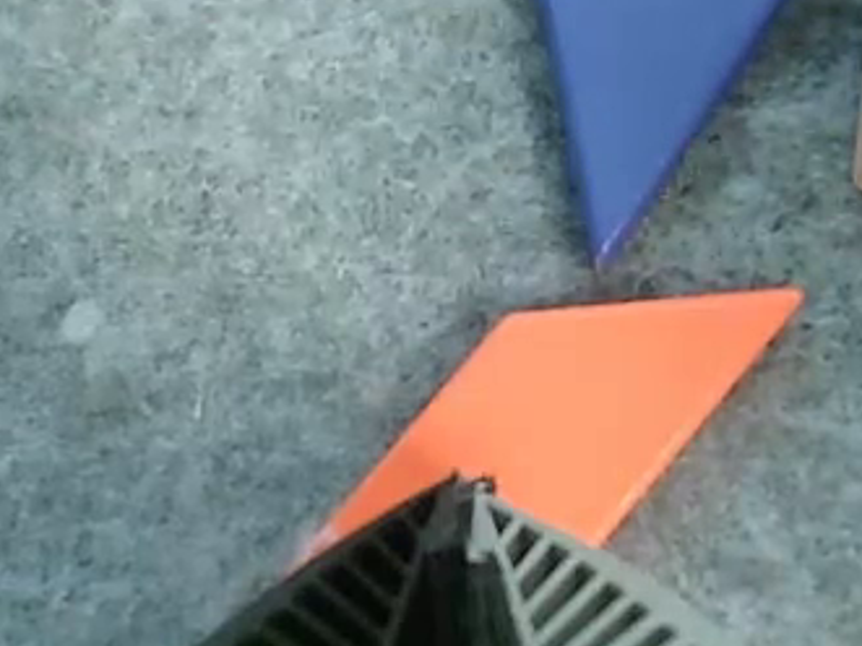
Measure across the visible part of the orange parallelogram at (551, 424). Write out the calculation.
Real size ~ 2.5 cm
Edge pixels: (468, 353), (639, 498)
Apparent size = sqrt((639 - 468)**2 + (498 - 353)**2) = 224 px
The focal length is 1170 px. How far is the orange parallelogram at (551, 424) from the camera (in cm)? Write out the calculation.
Depth = focal length * real size / apparent size = 1170 * 2.5 / 224 = 13.1 cm
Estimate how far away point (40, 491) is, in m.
0.146
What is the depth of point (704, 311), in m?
0.132
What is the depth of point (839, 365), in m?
0.138
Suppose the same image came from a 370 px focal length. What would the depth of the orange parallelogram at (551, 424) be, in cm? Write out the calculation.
Depth = focal length * real size / apparent size = 370 * 2.5 / 224 = 4.1 cm
